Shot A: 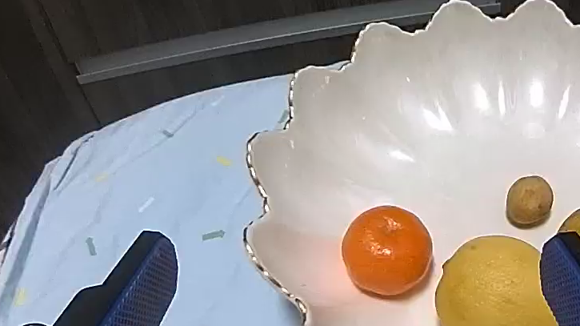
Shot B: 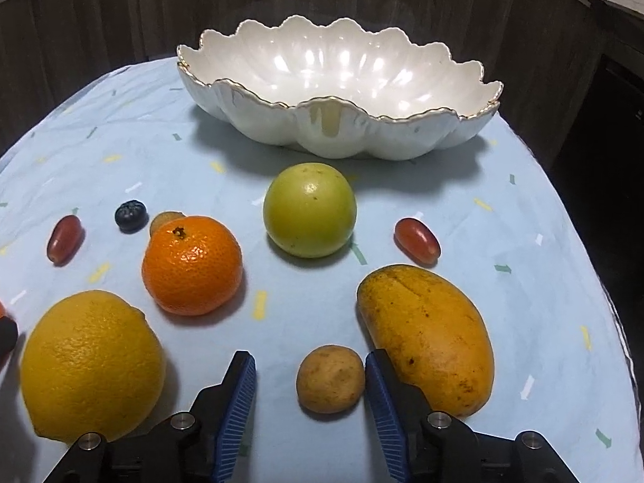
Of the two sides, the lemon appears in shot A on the right.
